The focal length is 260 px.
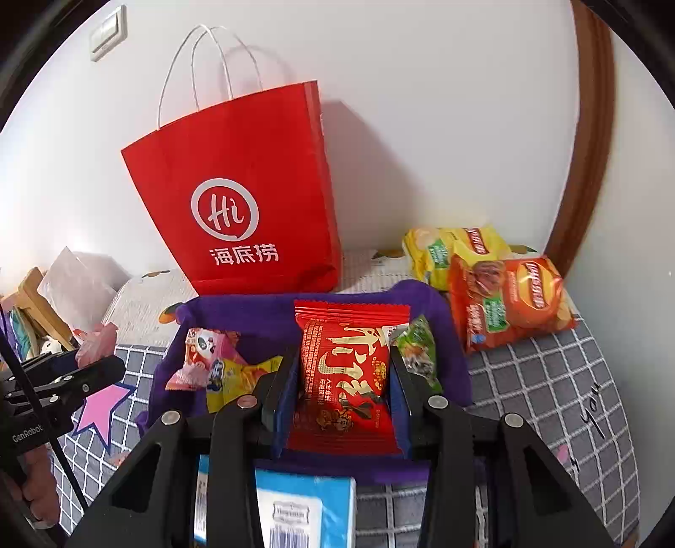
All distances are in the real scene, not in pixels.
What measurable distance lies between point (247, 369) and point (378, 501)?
7.11 inches

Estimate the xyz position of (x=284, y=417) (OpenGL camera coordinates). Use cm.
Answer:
(-2.0, -4.4, -7.7)

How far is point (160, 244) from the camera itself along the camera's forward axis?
1.363 ft

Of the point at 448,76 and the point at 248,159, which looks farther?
the point at 448,76

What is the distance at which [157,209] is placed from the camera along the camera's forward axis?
24.8 cm

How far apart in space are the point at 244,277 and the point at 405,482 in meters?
0.313

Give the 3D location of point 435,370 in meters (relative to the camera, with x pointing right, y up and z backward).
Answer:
(0.087, -0.079, -0.226)

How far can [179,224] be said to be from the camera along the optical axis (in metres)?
0.269

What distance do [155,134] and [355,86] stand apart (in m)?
0.250

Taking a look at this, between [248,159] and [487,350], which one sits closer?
[248,159]

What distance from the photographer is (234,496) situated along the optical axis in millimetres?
40

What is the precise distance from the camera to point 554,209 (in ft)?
1.265

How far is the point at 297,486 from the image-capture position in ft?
0.491

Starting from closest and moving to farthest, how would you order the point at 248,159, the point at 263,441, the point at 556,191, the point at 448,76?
the point at 263,441, the point at 248,159, the point at 448,76, the point at 556,191

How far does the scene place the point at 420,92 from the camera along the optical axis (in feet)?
0.879

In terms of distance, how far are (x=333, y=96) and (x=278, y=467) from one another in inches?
16.74

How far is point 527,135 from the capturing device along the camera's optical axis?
0.959 ft

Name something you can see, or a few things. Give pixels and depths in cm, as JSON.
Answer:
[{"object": "crisp bags", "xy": [506, 295], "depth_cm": 26.4}, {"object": "red packet", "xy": [346, 379], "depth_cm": 9.8}]
